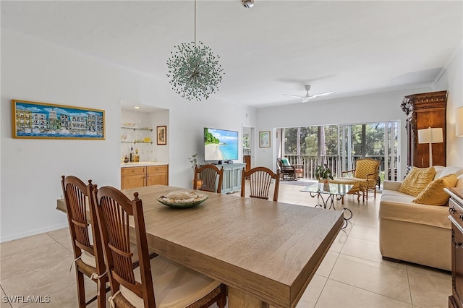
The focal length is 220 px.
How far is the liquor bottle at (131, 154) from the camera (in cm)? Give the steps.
Endpoints: (131, 147), (131, 162)
Physical size ≈ 33.9 cm
Apparent size = 162 - 147 = 15 px
Depth = focal length * physical size / apparent size = 220 * 33.9 / 15 = 497.2 cm
